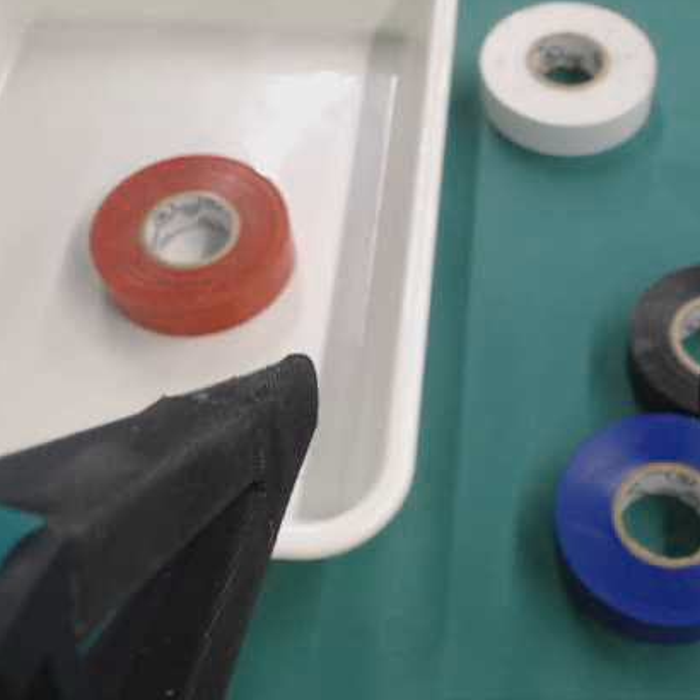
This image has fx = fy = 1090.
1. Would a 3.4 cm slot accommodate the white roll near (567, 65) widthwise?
No
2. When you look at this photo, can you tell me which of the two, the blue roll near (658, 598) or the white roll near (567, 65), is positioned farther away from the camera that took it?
Probably the white roll.
